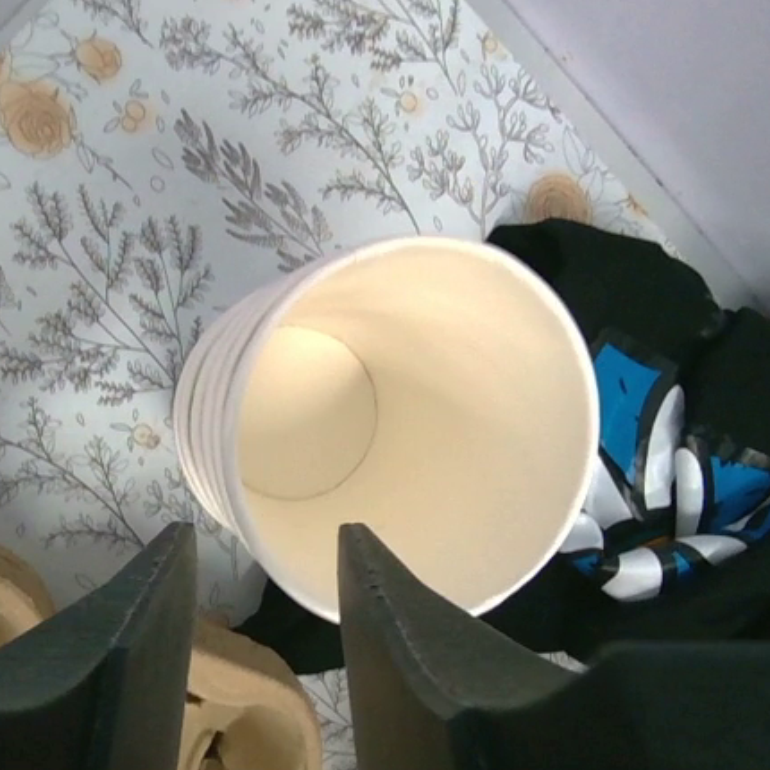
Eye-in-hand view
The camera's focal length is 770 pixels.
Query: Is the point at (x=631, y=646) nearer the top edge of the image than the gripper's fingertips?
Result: Nope
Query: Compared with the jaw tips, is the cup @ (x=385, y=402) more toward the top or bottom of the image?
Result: Top
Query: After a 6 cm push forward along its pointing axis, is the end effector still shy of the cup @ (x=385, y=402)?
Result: Yep
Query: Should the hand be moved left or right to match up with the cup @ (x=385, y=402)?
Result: Right
